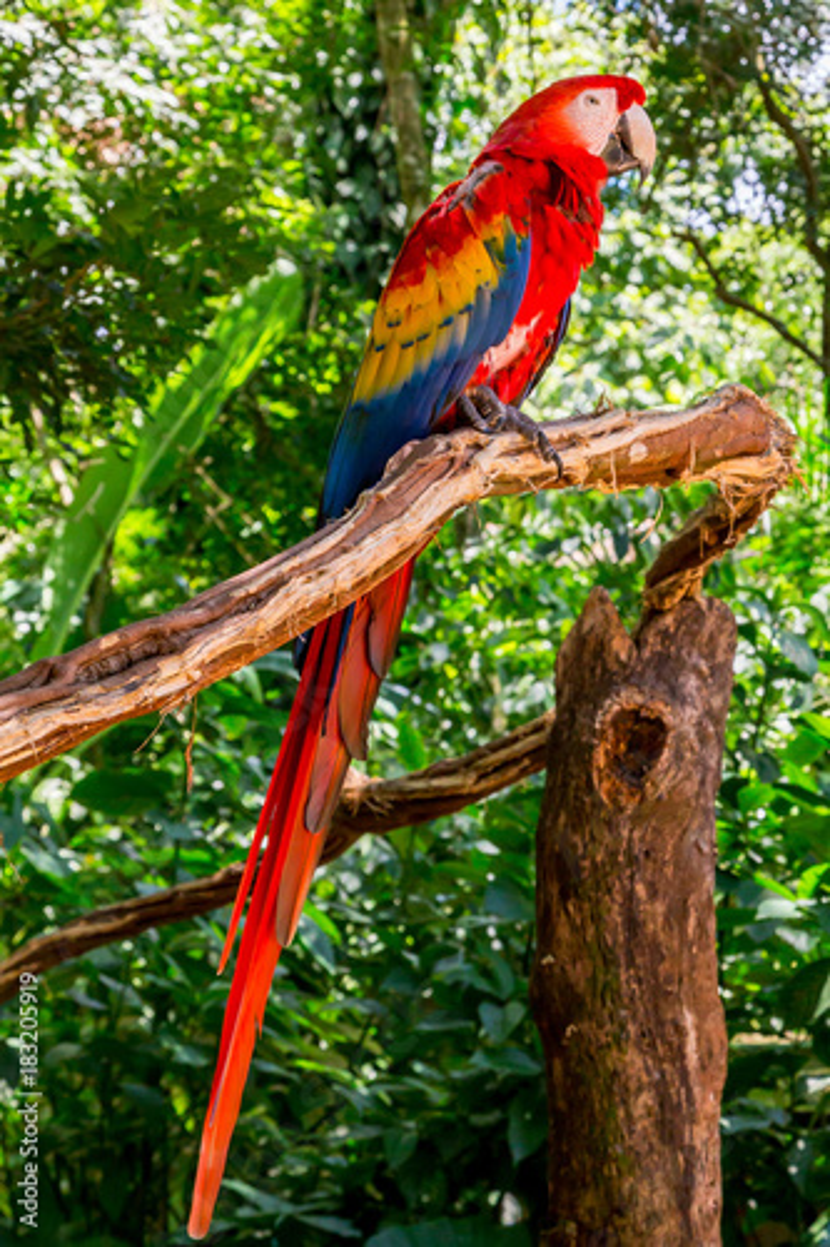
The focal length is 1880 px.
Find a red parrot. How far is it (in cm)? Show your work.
Position in the image: (417, 385)
Edges: (198, 1233), (567, 86)
Size in the image = √((567 - 198)² + (1233 - 86)²) = 1205 px
Actual size ≈ 82.0 cm
Distance = focal length · actual size / size in the image = 1880 · 82.0 / 1205 = 127.9 cm
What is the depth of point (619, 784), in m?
1.264
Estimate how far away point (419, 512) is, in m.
1.038
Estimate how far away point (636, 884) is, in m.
1.254
